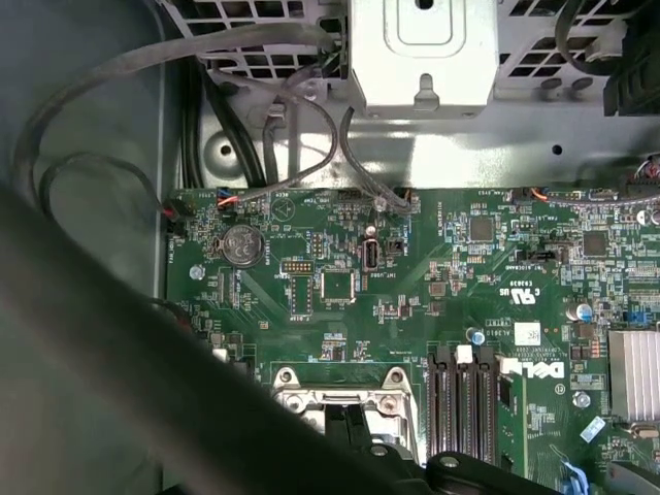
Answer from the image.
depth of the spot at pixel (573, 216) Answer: I'd estimate 0.209 m.
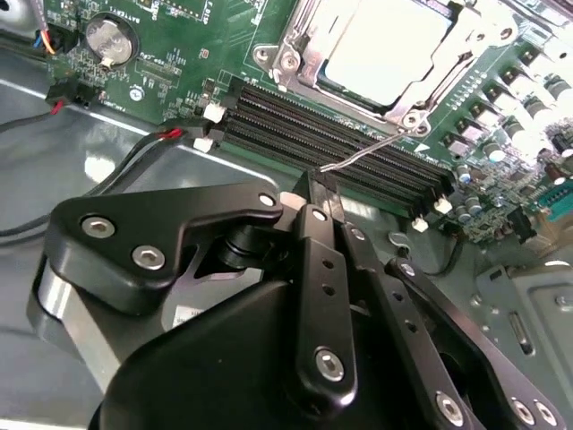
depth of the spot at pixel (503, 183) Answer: I'd estimate 0.220 m.
